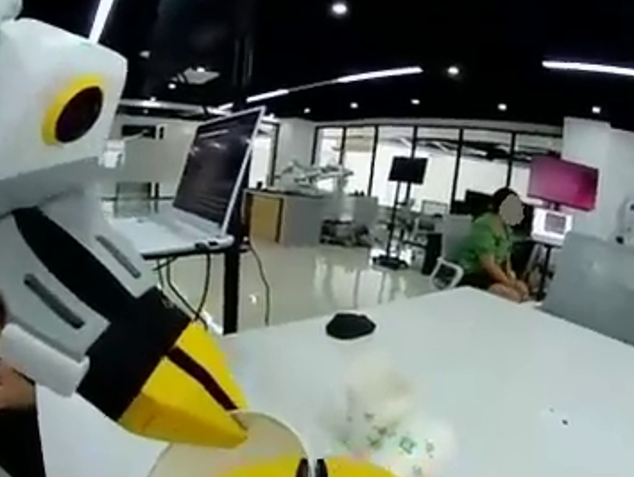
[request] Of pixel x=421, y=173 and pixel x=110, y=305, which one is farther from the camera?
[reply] pixel x=421, y=173
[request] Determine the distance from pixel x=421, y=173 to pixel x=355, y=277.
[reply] 5.0 feet
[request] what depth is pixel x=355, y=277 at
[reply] 13.3 feet
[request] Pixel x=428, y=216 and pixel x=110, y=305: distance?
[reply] 16.6 feet
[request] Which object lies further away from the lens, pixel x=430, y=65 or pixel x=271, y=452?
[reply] pixel x=430, y=65
